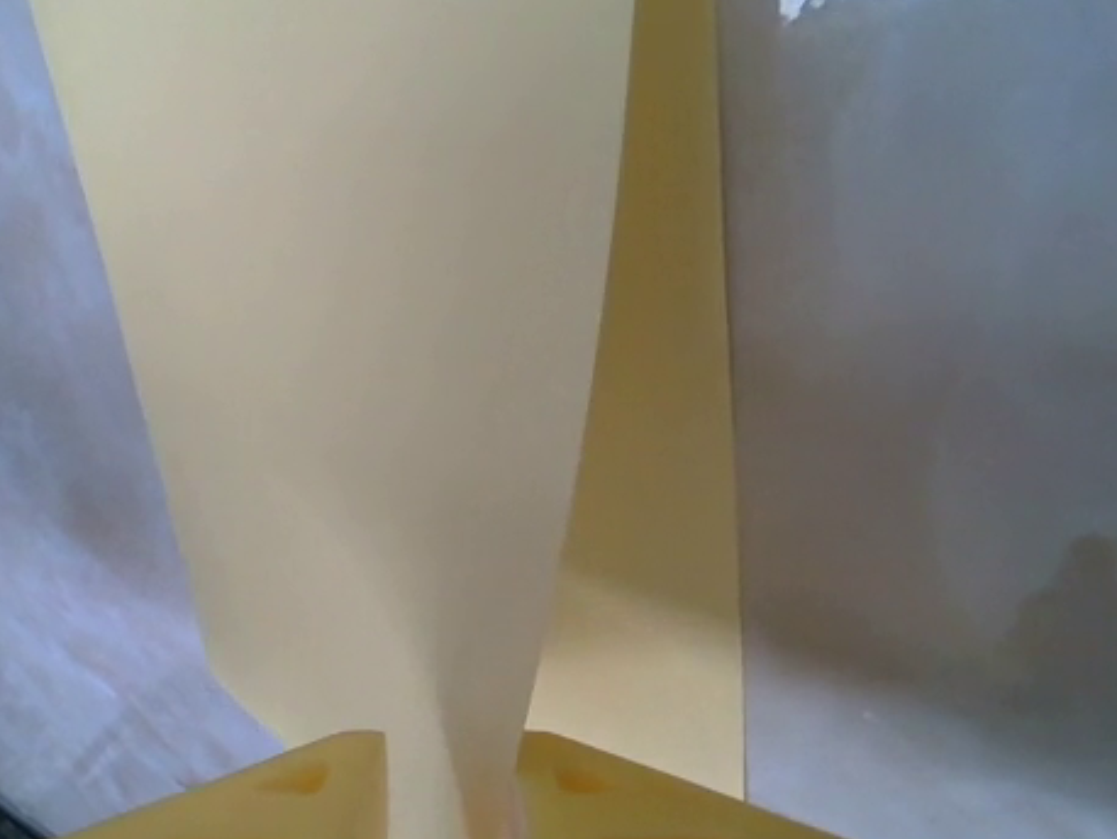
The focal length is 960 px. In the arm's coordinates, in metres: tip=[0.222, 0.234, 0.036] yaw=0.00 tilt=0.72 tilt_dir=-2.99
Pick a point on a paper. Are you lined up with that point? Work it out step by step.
Paper: at (369, 257)
Spot straight below the gripper: (602, 621)
Error right in the picture ≈ -0.032 m
Error up in the picture ≈ 0.037 m
Picture right, in the arm's axes = (cos(yaw), sin(yaw)) = (cos(0.00), sin(0.00)) = (1.000, 0.000)
Picture up, in the arm's axes = (-sin(yaw), cos(yaw)) = (0.000, 1.000)
Move = error right × picture right + error up × picture up = -0.032 × (1.000, 0.000) + 0.037 × (0.000, 1.000) = (-0.032, 0.037) m
Target = tip + move = (0.222, 0.234) + (-0.032, 0.037) = (0.190, 0.271) m
Distance to move = √((-0.032)² + 0.037²) = 0.049 m
Lined up (within 0.02 m)? 0.049 ≥ 0.02, so no
